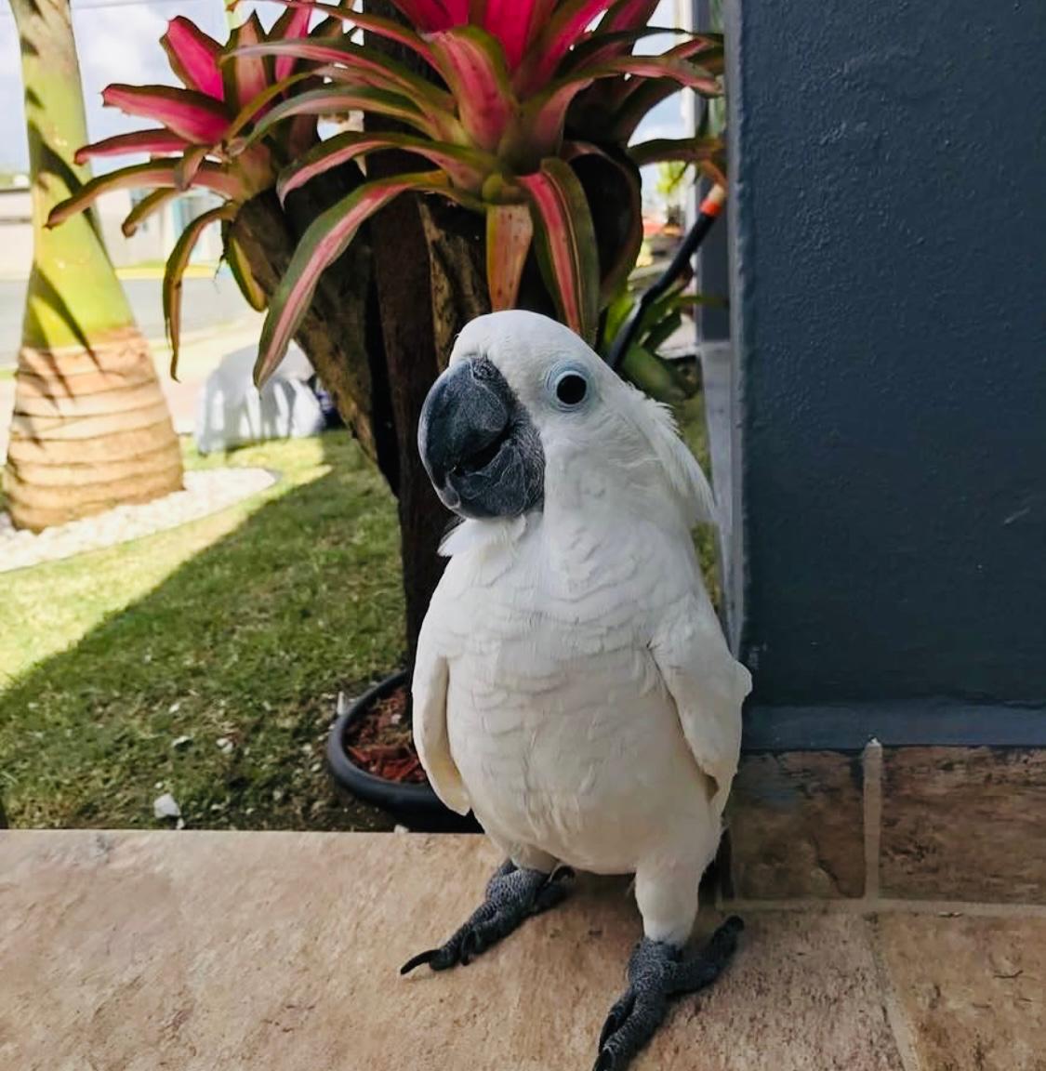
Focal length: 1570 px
depth to the bromeliad plant at (x=205, y=140) - 1.49 m
